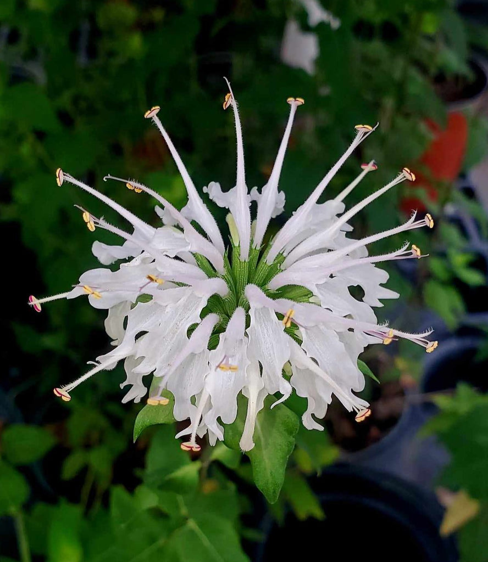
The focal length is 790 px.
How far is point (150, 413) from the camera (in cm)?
12.9
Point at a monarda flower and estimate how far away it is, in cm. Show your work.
Position in the image: (240, 296)
Opposite edges: (38, 310), (420, 257)
Span in the image = √((420 − 38)² + (310 − 257)²) = 386 px
Physical span ≈ 6.4 cm
Depth = focal length × physical span ÷ span in the image = 790 × 6.4 ÷ 386 = 13.1 cm
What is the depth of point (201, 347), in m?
0.126
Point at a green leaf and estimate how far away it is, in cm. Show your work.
Position in the image: (266, 444)
Opposite edges: (268, 396), (271, 503)
Span in the image = √((271 − 268)² + (503 − 396)²) = 107 px
Physical span ≈ 1.7 cm
Depth = focal length × physical span ÷ span in the image = 790 × 1.7 ÷ 107 = 12.6 cm
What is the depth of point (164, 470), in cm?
15.0
